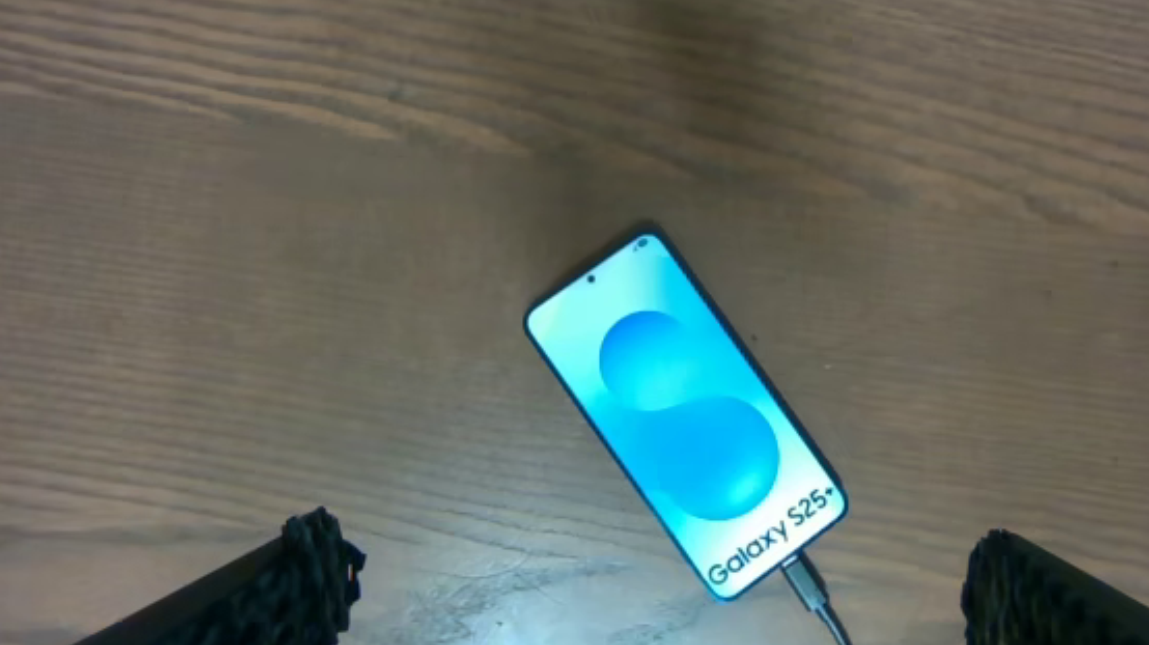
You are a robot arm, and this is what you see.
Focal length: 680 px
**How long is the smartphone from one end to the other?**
Maybe 15.7 cm.

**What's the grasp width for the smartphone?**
Roughly 7.4 cm.

